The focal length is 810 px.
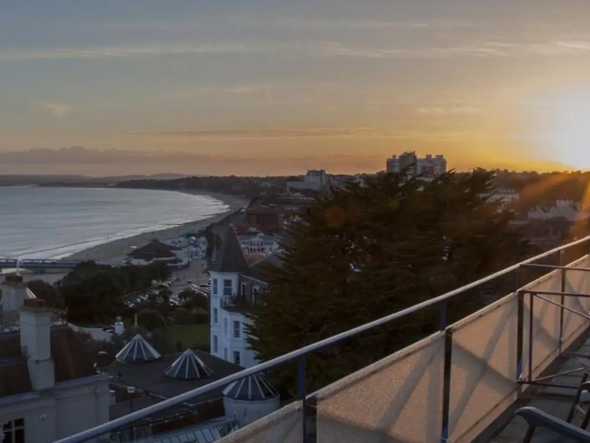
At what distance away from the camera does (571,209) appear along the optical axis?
41.9 metres

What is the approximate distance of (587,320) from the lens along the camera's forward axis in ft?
24.0

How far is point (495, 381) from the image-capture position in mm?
4991

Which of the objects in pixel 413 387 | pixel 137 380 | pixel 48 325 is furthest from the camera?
pixel 137 380

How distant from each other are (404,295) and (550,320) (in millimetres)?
9276

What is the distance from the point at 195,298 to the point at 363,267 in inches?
1658

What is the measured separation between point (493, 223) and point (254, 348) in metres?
5.57

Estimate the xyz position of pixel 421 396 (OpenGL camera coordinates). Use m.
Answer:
(0.57, -0.81, -3.82)

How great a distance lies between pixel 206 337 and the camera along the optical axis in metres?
46.3

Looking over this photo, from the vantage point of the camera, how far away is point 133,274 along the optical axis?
219 ft

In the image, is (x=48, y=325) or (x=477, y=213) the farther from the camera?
(x=48, y=325)

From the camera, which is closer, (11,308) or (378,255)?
(378,255)

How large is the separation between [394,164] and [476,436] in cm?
1462

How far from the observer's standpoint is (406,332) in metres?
13.4

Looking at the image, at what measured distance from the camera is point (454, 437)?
4346mm

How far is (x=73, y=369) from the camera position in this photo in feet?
72.2

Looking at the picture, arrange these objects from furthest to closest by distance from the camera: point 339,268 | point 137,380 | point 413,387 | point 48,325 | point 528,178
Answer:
point 528,178
point 137,380
point 48,325
point 339,268
point 413,387

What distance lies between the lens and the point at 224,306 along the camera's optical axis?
124ft

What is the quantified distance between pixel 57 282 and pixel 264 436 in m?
62.8

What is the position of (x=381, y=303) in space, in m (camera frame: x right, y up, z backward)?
(1.56, -1.52, -15.36)

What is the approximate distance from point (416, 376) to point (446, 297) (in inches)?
20.4

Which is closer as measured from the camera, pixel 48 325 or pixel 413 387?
pixel 413 387

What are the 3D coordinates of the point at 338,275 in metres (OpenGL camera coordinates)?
(0.80, -1.06, -15.98)
